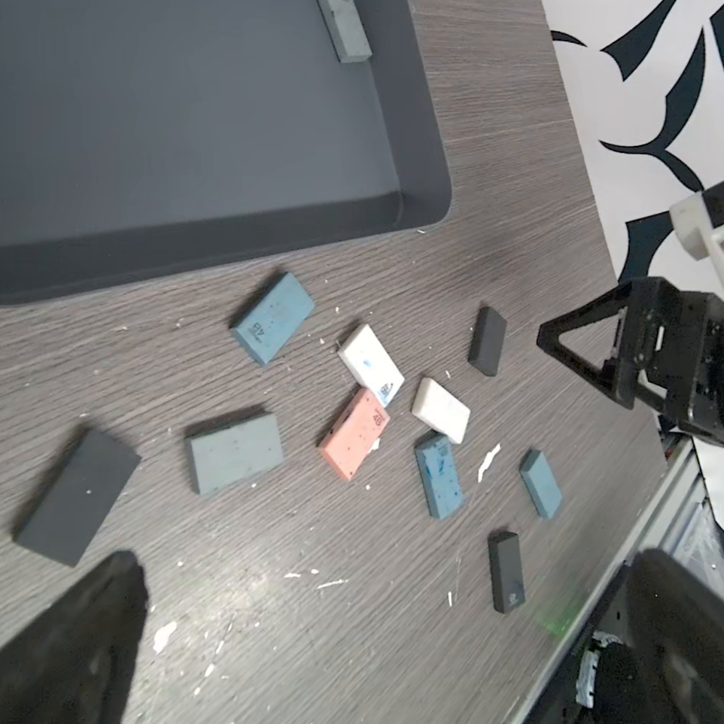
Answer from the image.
<question>how far in front of the tool tip is the storage box at pixel (141,254), along the approach
Give it in cm.</question>
<answer>16.0 cm</answer>
<question>Find the left/right offset of the storage box at pixel (141,254) relative to the tips of the gripper. Give it in cm.</question>
<answer>11.2 cm to the left</answer>
